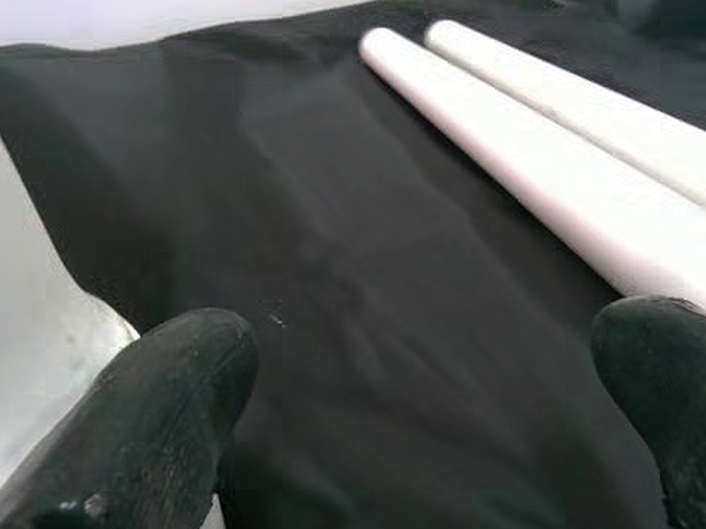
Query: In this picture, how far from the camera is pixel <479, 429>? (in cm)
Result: approx. 16.2 centimetres
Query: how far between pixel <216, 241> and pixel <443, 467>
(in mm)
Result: approx. 126 millimetres
